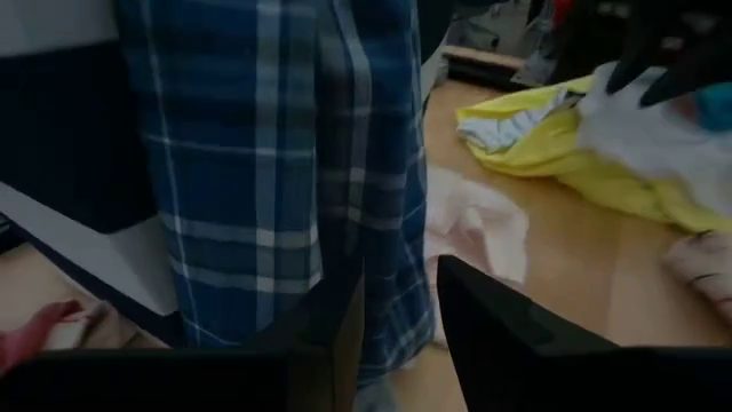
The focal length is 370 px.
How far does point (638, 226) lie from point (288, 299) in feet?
1.338

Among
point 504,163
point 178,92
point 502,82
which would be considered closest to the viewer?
point 178,92

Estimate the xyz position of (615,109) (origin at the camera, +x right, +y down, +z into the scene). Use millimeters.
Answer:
(249, -101, 370)

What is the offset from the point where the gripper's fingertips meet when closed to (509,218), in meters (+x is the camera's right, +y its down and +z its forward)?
(0.124, -0.011, 0.242)

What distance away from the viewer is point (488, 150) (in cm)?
46.5

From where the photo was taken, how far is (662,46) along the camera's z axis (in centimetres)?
30.5

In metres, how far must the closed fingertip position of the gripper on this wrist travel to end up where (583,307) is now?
0.267

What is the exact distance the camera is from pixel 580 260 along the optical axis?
0.346 meters

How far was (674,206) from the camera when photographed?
0.367 meters

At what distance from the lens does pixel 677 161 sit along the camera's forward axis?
346 millimetres

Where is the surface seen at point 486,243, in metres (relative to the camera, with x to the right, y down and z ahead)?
(0.101, 0.029, 0.318)

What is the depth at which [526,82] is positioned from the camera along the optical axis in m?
0.611

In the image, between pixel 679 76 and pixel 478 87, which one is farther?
pixel 478 87

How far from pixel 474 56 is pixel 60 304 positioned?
0.731 meters

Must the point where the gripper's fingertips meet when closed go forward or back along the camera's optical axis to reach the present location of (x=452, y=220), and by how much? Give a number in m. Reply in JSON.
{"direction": "forward", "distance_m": 0.207}

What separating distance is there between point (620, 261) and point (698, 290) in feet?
0.202

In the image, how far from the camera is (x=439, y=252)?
30.3cm

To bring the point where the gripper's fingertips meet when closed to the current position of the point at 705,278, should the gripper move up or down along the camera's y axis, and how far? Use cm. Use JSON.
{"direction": "down", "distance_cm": 3.8}

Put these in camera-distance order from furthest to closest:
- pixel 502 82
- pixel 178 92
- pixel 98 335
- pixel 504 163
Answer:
1. pixel 502 82
2. pixel 504 163
3. pixel 98 335
4. pixel 178 92

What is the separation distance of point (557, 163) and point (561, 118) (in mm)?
54

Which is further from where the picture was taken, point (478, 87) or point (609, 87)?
point (478, 87)

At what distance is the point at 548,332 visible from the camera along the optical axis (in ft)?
0.208

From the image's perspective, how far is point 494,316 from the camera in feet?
0.230

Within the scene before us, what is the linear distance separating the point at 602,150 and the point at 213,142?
0.383m

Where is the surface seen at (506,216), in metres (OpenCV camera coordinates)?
(0.129, 0.007, 0.347)

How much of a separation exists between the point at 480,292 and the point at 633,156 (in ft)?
1.195

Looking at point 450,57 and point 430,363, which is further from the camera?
point 450,57
